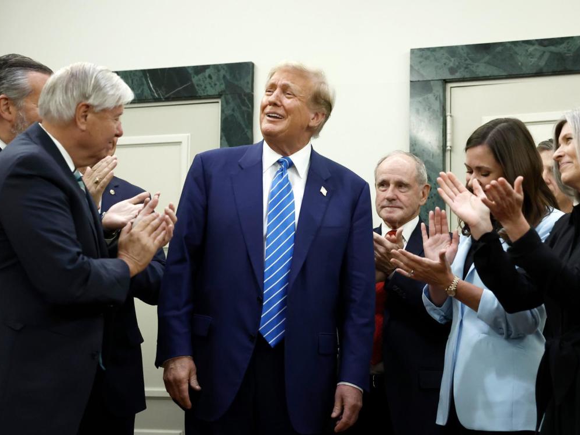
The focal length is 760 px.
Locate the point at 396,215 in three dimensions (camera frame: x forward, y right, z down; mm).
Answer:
(2981, 413, -7)

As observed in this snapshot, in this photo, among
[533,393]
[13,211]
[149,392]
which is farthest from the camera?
[149,392]

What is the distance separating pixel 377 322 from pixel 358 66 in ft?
5.22

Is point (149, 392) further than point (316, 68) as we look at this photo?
Yes

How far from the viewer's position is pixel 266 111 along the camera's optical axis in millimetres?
2596

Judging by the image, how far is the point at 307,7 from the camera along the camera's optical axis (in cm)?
402

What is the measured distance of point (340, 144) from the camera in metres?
3.90

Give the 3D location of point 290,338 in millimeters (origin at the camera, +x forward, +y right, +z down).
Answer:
(2292, 2, 363)

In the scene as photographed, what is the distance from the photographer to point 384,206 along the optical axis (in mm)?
3005

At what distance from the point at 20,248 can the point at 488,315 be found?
1.41m

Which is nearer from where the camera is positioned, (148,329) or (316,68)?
(316,68)

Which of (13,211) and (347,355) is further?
(347,355)

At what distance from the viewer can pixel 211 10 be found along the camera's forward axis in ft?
13.6

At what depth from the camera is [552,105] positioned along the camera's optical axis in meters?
3.68

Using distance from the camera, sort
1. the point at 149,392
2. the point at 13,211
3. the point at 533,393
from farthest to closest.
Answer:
the point at 149,392, the point at 533,393, the point at 13,211

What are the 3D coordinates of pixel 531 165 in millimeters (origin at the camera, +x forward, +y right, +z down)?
(2538, 794, -171)

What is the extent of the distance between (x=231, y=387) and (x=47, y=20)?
2.93m

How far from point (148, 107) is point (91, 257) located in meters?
2.32

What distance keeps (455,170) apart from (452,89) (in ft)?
1.34

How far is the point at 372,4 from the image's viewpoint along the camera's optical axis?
12.9 feet

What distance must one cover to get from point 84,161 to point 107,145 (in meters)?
0.08

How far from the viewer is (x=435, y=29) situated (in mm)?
3849

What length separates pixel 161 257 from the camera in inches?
107
